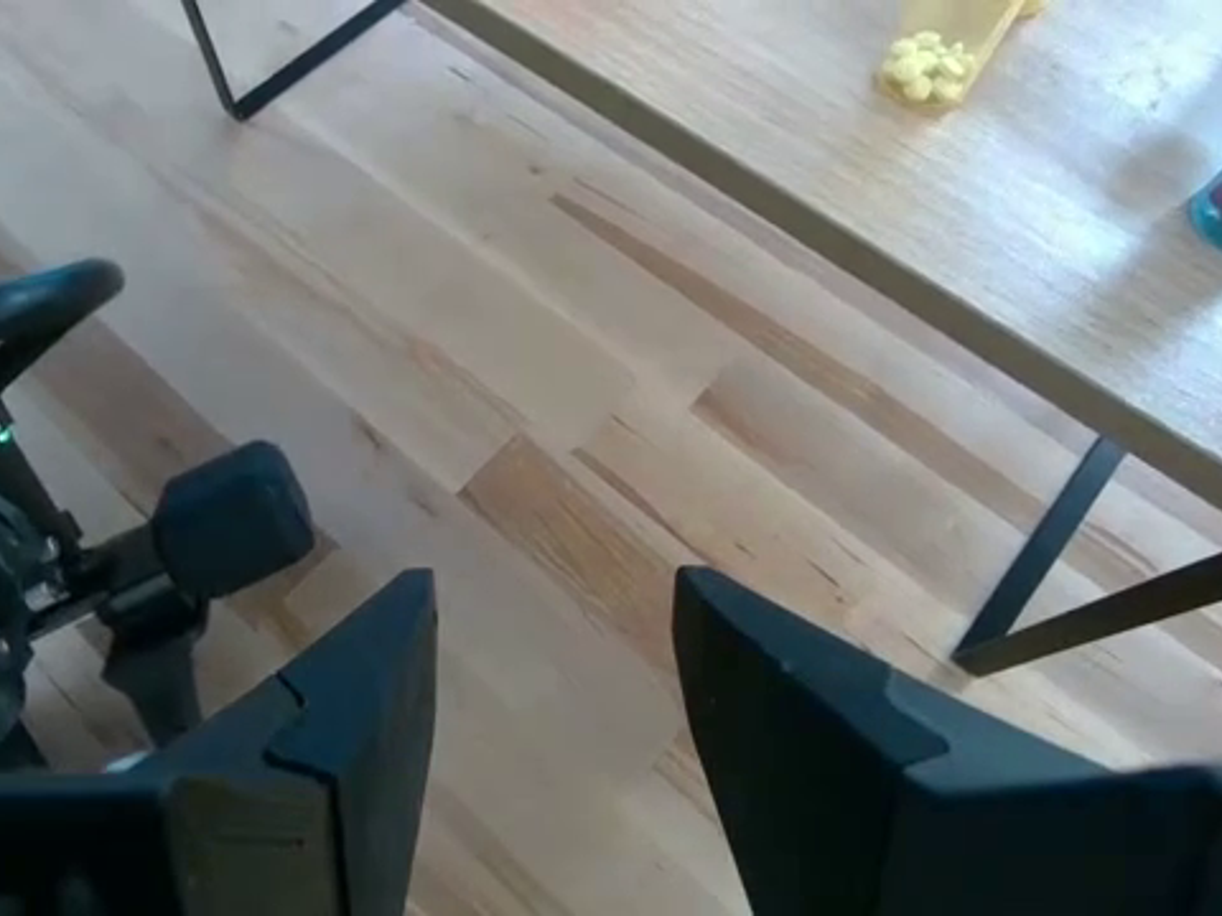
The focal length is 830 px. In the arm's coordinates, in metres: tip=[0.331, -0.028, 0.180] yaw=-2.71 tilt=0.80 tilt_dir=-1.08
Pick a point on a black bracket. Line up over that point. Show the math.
Black bracket: at (245, 105)
Spot straight below the gripper: (556, 749)
Offset right in the picture: about -0.145 m
Offset up in the picture: about 0.304 m
Picture right, in the arm's axes = (cos(yaw), sin(yaw)) = (cos(-2.71), sin(-2.71)) = (-0.908, -0.418)
Picture up, in the arm's axes = (-sin(yaw), cos(yaw)) = (0.418, -0.908)
Move = offset right * picture right + offset up * picture up = -0.145 * (-0.908, -0.418) + 0.304 * (0.418, -0.908) = (0.259, -0.215) m
Goal = tip + move = (0.331, -0.028) + (0.259, -0.215) = (0.590, -0.243) m
Distance to move = sqrt(0.259^2 + (-0.215)^2) = 0.337 m
Lined up already (within 0.02 m)? 0.337 >= 0.02, so no
